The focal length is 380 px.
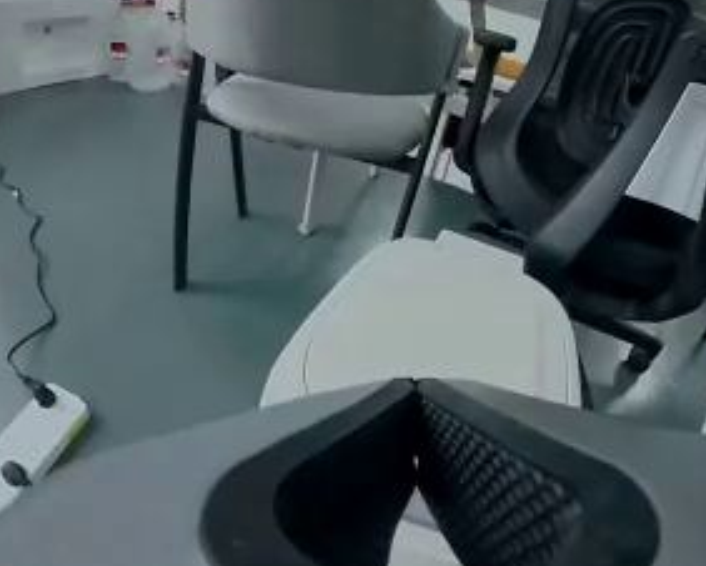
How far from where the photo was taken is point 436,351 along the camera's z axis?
28.5cm

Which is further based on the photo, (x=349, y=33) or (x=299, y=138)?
(x=299, y=138)

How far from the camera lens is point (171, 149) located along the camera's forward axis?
1425mm

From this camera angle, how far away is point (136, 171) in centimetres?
123.7

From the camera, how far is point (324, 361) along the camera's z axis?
0.267 m

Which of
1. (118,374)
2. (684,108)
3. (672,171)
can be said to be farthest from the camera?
(118,374)

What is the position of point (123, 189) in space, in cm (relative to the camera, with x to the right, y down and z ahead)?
(-75.5, -27.4, 114.0)

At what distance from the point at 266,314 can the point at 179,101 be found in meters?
1.735

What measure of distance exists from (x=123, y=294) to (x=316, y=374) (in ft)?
2.399

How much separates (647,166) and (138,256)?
1.046m

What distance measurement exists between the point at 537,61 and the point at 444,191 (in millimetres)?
1182

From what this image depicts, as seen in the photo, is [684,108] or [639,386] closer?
[684,108]

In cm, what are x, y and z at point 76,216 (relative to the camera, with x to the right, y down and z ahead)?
(-80.1, -15.4, 98.1)

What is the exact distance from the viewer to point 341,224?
3.874ft

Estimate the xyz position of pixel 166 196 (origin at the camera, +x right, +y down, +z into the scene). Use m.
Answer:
(-0.600, -0.253, 1.145)

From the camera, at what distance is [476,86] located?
0.631 metres

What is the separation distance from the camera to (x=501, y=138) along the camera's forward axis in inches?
18.10

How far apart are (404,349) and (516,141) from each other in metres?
0.340

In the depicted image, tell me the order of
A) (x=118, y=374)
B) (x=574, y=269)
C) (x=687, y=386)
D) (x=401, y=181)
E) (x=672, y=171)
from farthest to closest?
1. (x=401, y=181)
2. (x=687, y=386)
3. (x=118, y=374)
4. (x=574, y=269)
5. (x=672, y=171)

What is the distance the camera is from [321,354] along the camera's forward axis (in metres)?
0.271

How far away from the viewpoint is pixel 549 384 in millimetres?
269

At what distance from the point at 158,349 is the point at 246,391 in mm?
195

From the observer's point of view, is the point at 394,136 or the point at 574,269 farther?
the point at 394,136
